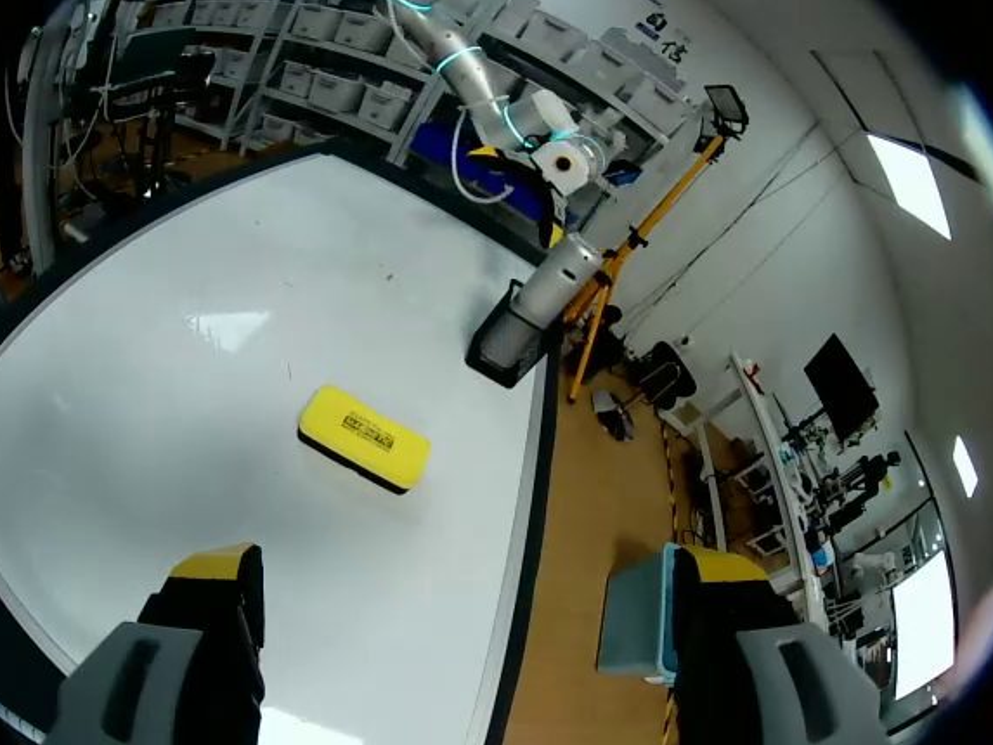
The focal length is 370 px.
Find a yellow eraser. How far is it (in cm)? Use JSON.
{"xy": [357, 437], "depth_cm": 29.0}
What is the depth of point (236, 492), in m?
0.230
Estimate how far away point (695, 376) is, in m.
2.757
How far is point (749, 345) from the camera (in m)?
2.413
